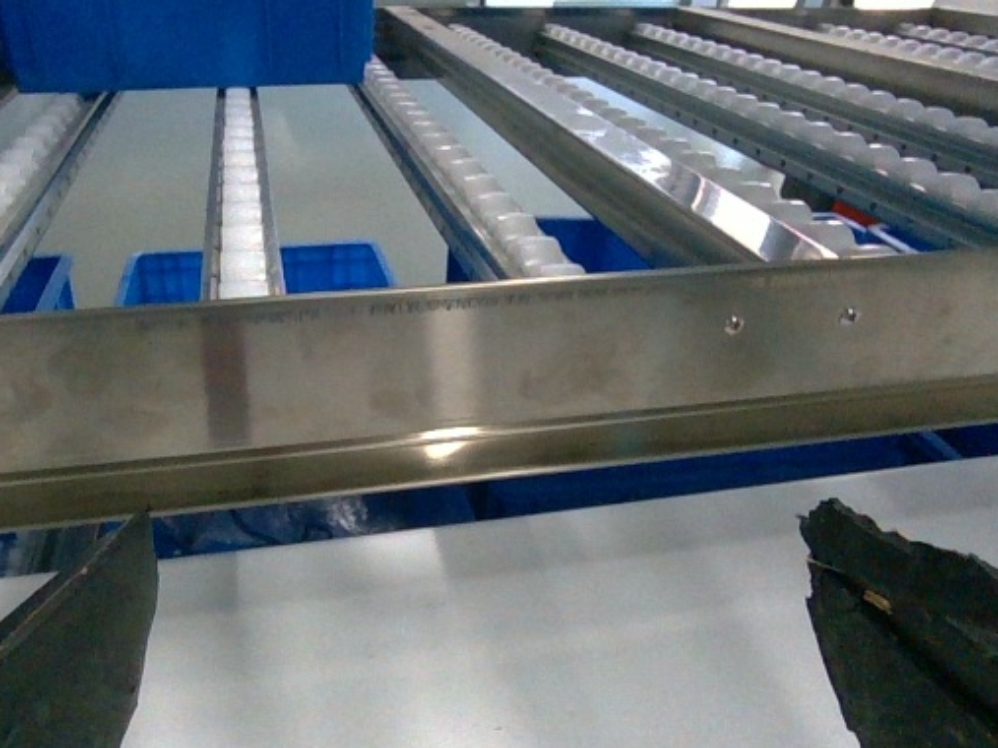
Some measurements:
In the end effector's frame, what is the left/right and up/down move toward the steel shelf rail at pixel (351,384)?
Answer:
The gripper should go 2.8 centimeters to the left and 8.8 centimeters down.
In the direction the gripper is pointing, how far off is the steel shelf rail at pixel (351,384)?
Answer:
Around 19.0 centimeters forward.
